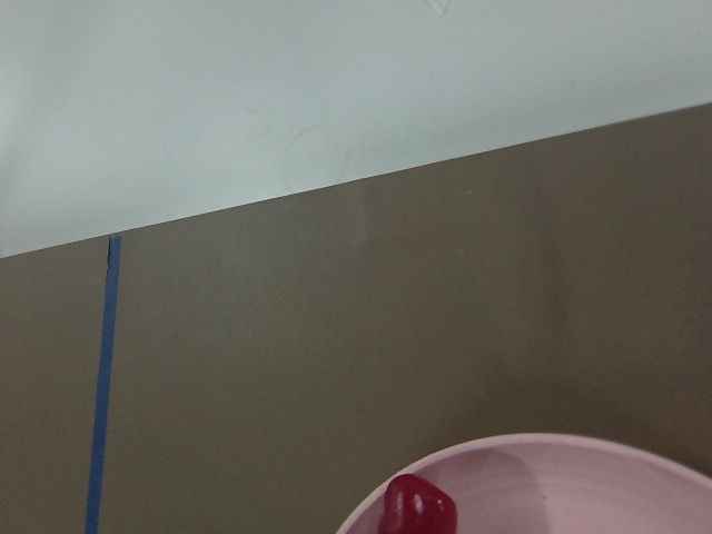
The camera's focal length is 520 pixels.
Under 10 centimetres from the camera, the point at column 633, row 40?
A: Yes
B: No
B
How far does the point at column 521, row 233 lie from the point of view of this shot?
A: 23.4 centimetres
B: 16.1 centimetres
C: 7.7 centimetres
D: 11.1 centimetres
A
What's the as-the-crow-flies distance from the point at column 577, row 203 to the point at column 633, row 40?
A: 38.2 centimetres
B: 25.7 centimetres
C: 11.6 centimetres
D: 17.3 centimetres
D
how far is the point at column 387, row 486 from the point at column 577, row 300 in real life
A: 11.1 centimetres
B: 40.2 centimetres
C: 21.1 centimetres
A
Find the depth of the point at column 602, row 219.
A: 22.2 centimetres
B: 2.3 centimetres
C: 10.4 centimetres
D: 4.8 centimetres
A
